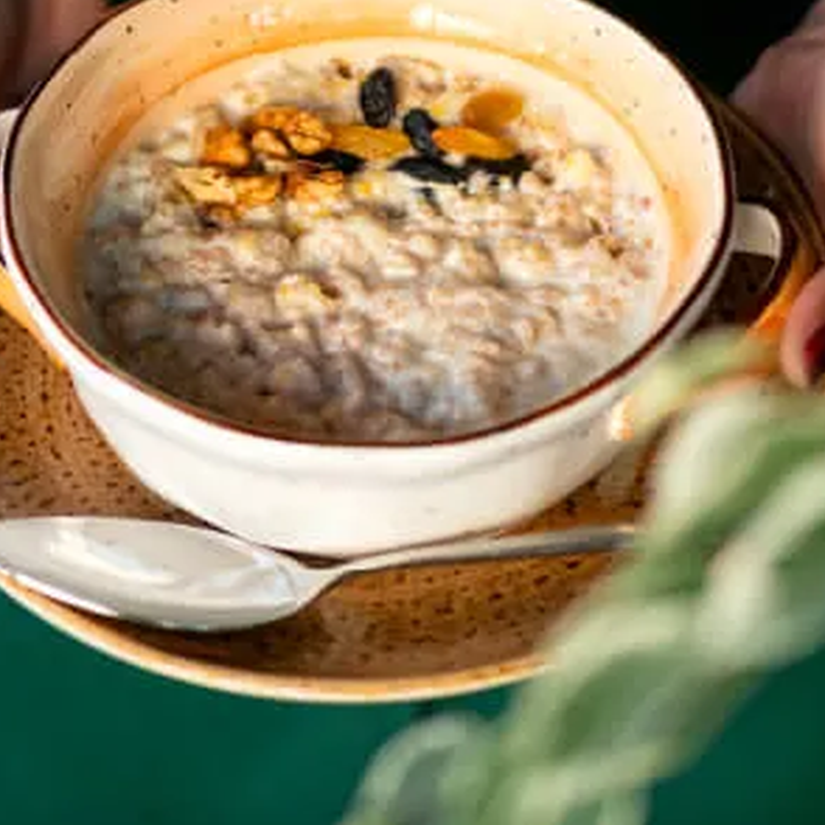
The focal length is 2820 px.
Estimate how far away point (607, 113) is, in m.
0.634
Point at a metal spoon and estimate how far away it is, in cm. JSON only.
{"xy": [217, 568], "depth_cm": 56.8}
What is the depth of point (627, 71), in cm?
62.7
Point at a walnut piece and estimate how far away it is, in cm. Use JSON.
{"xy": [228, 186], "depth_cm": 61.0}
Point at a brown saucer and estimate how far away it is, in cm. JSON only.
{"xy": [338, 644], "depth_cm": 56.7}
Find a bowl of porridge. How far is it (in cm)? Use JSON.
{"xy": [360, 239], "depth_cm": 59.9}
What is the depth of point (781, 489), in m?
0.356
